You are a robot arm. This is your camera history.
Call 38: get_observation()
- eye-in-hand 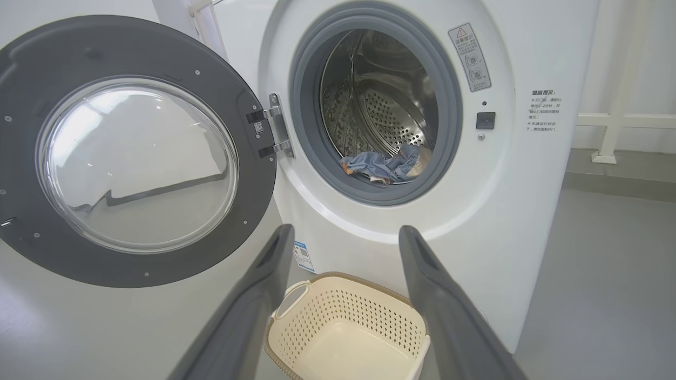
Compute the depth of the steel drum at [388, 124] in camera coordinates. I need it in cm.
82.2 cm
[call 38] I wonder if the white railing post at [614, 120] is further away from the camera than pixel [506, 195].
yes
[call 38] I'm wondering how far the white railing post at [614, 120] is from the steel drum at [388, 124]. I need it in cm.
81.7 cm
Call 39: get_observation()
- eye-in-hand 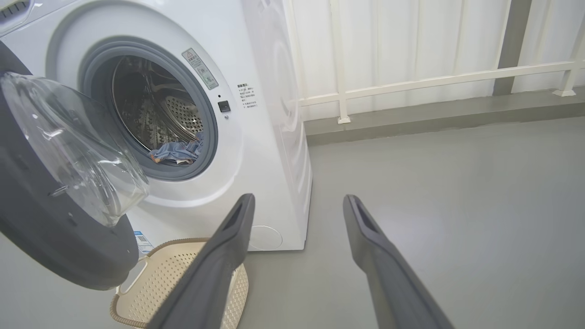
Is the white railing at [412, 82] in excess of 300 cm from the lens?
no
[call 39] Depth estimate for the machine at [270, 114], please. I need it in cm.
45.4 cm
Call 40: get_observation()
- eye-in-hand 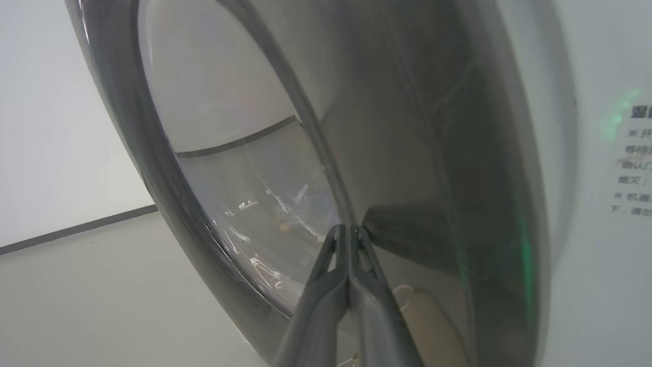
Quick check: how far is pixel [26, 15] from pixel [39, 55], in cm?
16.0 cm
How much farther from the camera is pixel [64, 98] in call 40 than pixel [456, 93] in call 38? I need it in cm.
105.7 cm
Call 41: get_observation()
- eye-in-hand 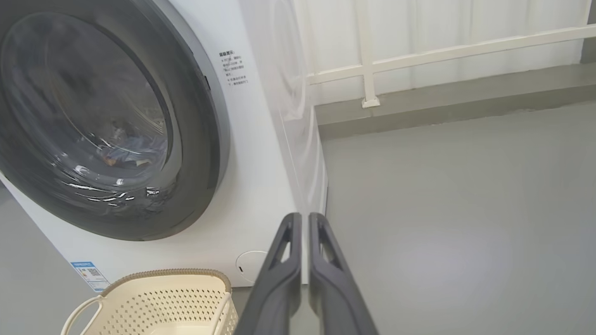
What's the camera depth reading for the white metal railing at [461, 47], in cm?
122.4 cm
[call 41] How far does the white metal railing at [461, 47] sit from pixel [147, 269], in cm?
130.1 cm
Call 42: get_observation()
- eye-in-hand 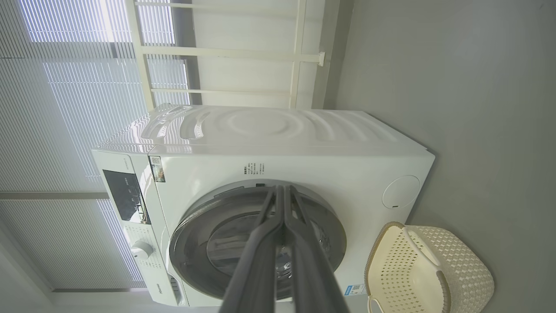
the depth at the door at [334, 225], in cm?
53.5 cm
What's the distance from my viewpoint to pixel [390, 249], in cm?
59.4 cm
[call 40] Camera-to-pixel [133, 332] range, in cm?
82.0 cm
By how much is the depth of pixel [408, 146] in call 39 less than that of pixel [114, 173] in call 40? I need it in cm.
47.8 cm
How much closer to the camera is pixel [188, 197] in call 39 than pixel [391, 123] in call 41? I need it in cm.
63.5 cm
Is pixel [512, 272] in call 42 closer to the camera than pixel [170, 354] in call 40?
yes
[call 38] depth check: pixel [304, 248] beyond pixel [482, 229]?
yes
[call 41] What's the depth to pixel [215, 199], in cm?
55.6 cm
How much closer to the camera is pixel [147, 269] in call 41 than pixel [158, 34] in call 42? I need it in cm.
50.6 cm
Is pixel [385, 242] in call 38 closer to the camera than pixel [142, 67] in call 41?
no
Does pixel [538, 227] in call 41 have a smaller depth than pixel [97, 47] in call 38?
no
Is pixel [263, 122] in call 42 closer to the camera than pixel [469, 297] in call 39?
no
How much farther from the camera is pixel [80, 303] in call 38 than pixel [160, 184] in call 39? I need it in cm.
24.9 cm
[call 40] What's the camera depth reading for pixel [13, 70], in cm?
133.3 cm
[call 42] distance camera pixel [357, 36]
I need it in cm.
97.2 cm
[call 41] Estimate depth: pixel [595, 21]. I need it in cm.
114.8 cm
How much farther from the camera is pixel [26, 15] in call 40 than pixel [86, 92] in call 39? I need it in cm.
78.1 cm
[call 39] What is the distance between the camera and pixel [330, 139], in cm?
128.3 cm
